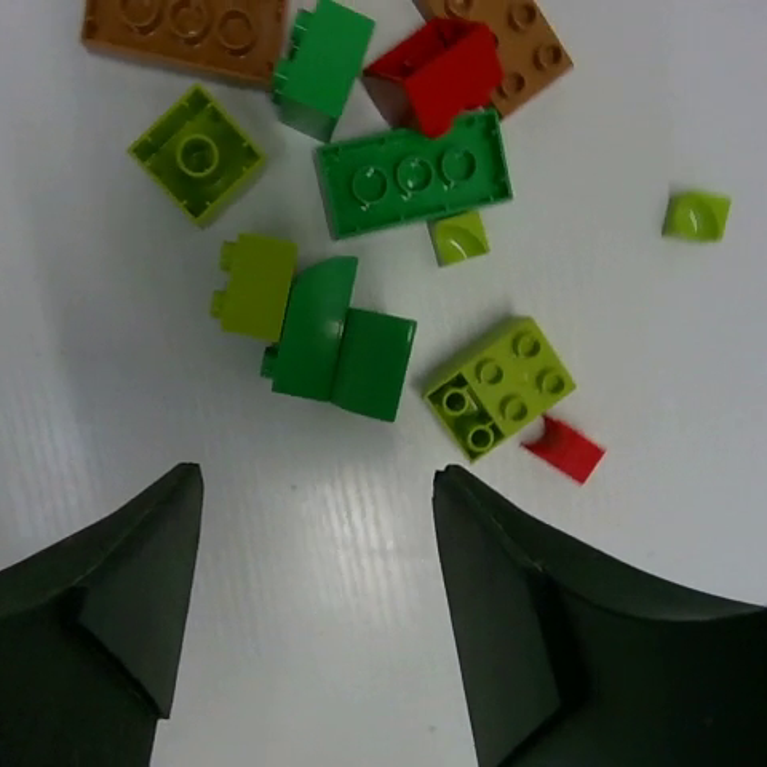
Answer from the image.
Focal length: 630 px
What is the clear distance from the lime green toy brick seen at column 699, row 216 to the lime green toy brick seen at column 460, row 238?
About 7.2cm.
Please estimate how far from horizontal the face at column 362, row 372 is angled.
About 34 deg.
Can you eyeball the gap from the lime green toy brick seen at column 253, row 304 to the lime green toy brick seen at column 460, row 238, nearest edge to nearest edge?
About 5.2cm.
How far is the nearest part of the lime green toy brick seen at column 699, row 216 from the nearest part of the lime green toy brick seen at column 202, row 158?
About 15.1cm.
